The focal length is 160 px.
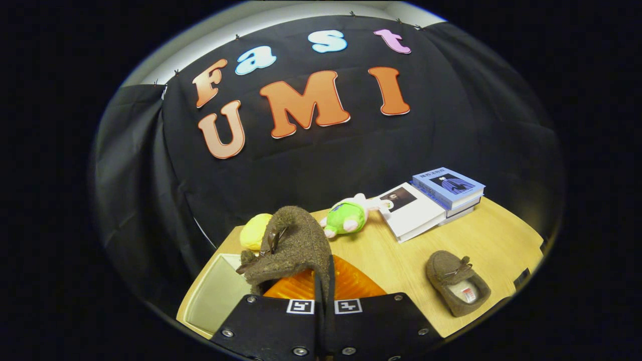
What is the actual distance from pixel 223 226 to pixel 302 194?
0.608 metres

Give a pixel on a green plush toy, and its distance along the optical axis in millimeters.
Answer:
(348,216), 443 millimeters

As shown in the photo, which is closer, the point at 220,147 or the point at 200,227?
the point at 220,147

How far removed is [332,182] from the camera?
759 mm

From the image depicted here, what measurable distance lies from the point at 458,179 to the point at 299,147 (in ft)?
2.137

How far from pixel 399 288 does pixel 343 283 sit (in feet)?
0.928

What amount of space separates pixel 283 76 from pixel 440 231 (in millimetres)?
914

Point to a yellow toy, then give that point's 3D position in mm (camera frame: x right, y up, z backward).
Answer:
(254, 231), at (-235, -169, -493)

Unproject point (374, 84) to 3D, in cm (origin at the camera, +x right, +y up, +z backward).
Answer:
(22.3, 53.1, -58.3)

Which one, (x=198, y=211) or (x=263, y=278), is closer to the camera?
(x=263, y=278)

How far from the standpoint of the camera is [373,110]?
0.631m

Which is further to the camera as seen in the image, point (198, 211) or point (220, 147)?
point (198, 211)

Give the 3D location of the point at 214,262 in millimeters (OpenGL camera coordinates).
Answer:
(-243, -190, -263)

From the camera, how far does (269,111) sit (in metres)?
0.636

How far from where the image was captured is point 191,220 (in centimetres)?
79.6

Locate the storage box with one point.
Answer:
[213, 296]

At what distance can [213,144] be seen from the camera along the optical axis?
698 millimetres

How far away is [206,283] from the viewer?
204 mm

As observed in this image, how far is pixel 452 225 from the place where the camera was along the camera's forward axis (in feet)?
1.205

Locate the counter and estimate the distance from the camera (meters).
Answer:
(401, 260), 0.334 meters

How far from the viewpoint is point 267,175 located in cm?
75.2
